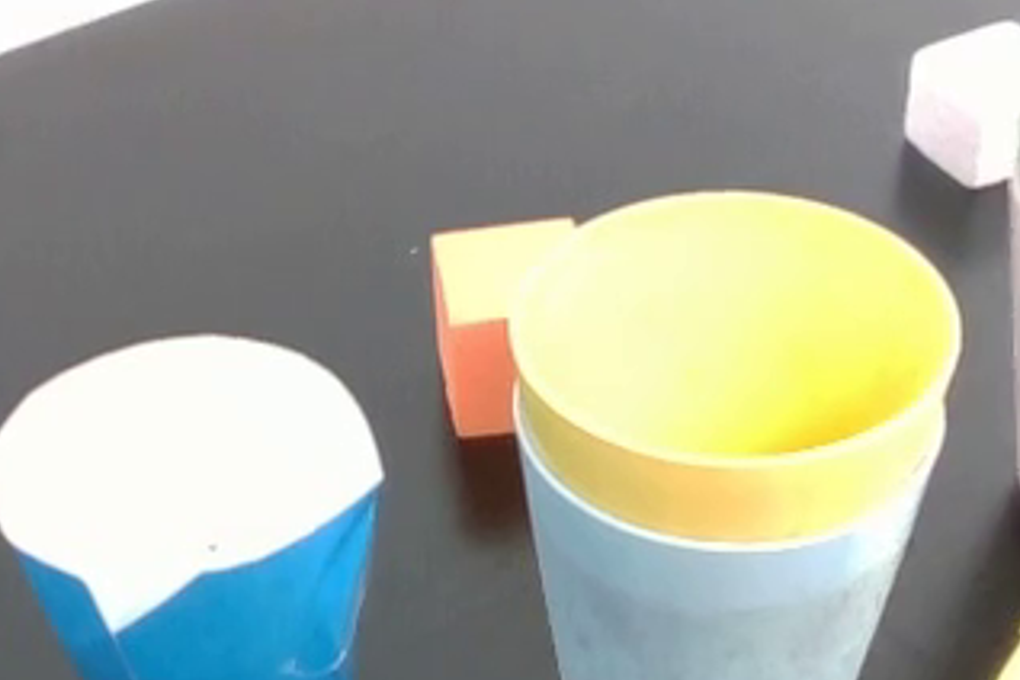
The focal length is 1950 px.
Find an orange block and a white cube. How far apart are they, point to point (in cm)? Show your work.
Orange block: pixel (479, 267), depth ~ 47.0 cm
White cube: pixel (970, 78), depth ~ 54.9 cm
Gap across the image ~ 15.2 cm
Depth gap = 54.9 - 47.0 = 7.9 cm
Straight-line distance = sqrt(gap across the image**2 + depth gap**2) = sqrt(15.2**2 + 7.9**2) = 17.1 cm
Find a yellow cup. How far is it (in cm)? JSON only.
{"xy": [736, 357], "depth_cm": 38.2}
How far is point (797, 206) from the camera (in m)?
0.36
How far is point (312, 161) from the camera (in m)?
0.58
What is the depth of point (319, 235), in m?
0.55
